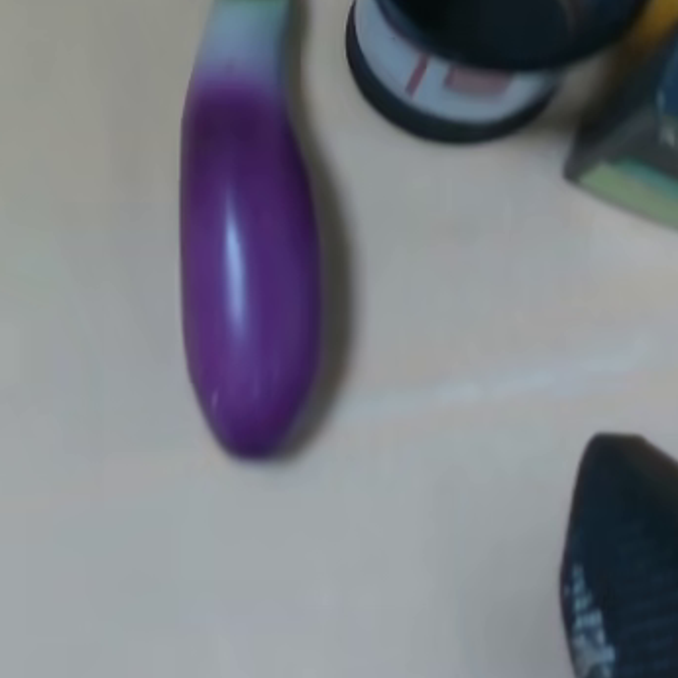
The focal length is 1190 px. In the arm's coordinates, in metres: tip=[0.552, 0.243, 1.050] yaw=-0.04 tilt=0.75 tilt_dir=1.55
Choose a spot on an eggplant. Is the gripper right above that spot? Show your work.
Eggplant: pixel (248, 246)
Where the gripper would land: (214, 616)
Gap right in the picture ≈ 0.013 m
Gap up in the picture ≈ 0.115 m
Picture right, in the arm's axes = (cos(yaw), sin(yaw)) = (cos(-0.04), sin(-0.04)) = (0.999, -0.040)
Picture up, in the arm's axes = (-sin(yaw), cos(yaw)) = (0.040, 0.999)
Move = gap right × picture right + gap up × picture up = 0.013 × (0.999, -0.040) + 0.115 × (0.040, 0.999) = (0.018, 0.114) m
New position = tip + move = (0.552, 0.243) + (0.018, 0.114) = (0.570, 0.357) m
Length of the move = √(0.018² + 0.114²) = 0.115 m
Lined up (within 0.02 m)? 0.115 ≥ 0.02, so no
